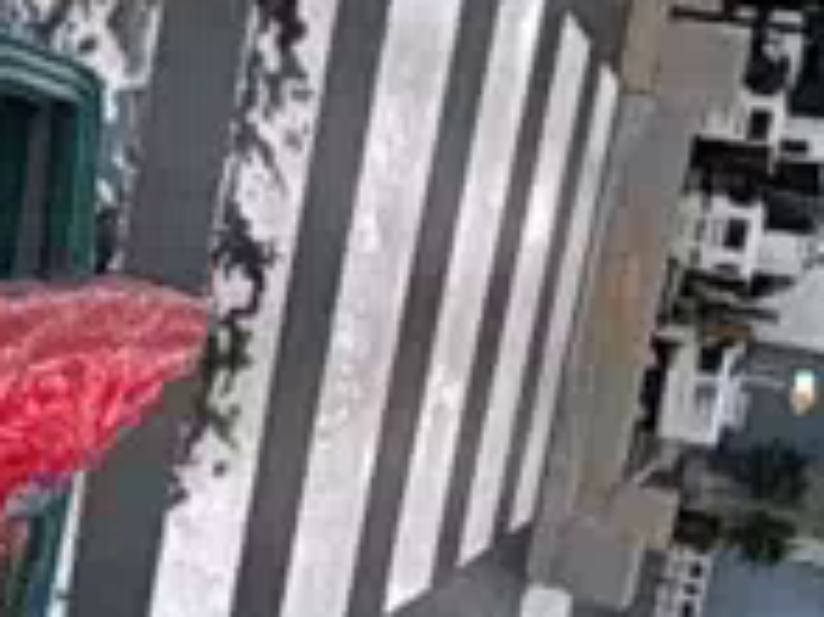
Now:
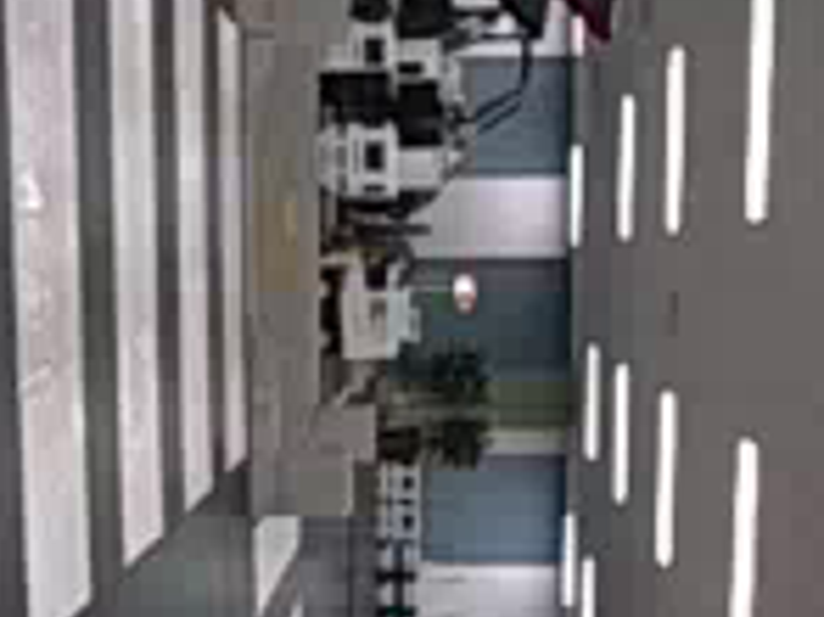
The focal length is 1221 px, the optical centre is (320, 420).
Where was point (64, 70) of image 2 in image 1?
[429, 115]
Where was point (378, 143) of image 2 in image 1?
[742, 221]
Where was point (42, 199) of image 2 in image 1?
[379, 242]
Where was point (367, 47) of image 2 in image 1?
[752, 119]
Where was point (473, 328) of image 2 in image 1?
[803, 428]
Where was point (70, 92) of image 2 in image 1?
[430, 138]
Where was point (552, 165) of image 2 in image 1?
out of view
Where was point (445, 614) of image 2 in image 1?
out of view
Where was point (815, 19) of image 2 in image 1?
out of view
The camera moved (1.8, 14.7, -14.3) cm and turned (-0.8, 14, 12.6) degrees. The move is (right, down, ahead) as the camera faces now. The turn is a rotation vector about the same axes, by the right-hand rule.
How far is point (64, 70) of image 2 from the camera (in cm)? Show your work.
In image 1: (429, 115)
Lens distortion: small
With the camera's turn undone = (429, 115) rotated by (0.8, -14, -12.6) degrees = (58, 109)
Shift in y = 109 - 70 = 39 px
Pixels from centre = 109 - 420 = -311 px
Depth = (focal length * move down - pixels from centre * move ahead) / shift = (1221 * 14.7 - (-311) * (-14.3)) / 39 = (17948.7 - 4447.3) / 39 = 13501.4 / 39 = 346.2 cm
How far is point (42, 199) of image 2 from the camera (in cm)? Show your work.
In image 1: (379, 242)
Lens distortion: small
With the camera's turn undone = (379, 242) rotated by (0.8, -14, -12.6) degrees = (36, 245)
Shift in y = 245 - 199 = 46 px
Pixels from centre = 245 - 420 = -175 px
Depth = (focal length * move down - pixels from centre * move ahead) / shift = (1221 * 14.7 - (-175) * (-14.3)) / 46 = (17948.7 - 2502.5) / 46 = 15446.2 / 46 = 335.8 cm
